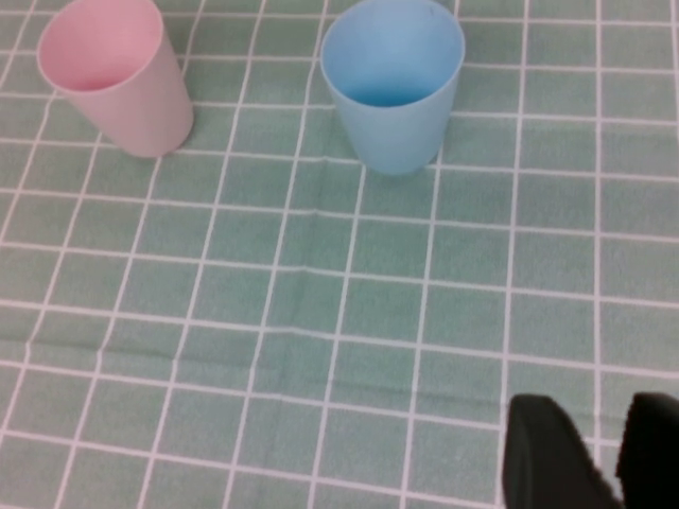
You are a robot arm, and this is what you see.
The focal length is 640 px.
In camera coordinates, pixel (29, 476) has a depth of 380 mm.
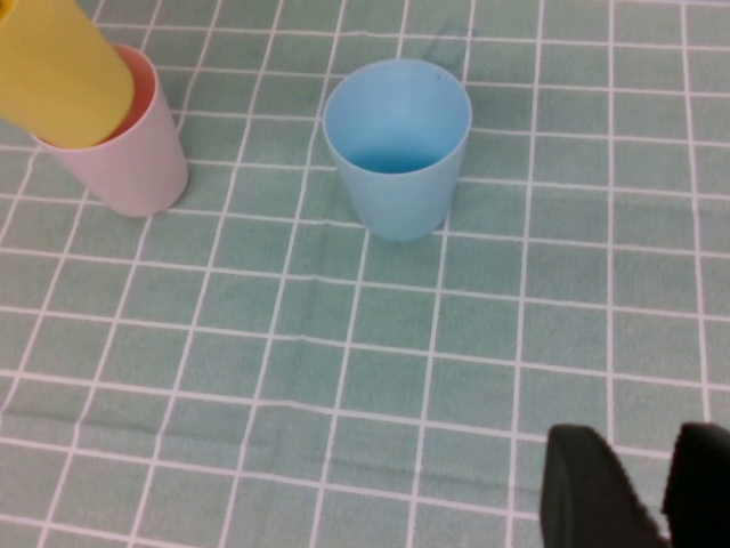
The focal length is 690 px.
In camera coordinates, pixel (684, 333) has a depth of 389 mm.
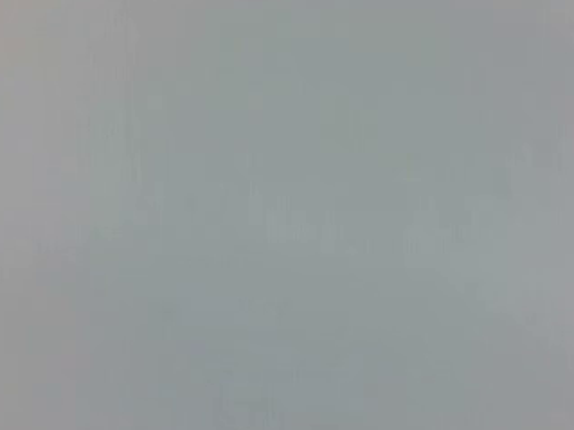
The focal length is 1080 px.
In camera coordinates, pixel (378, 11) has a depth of 506 mm.
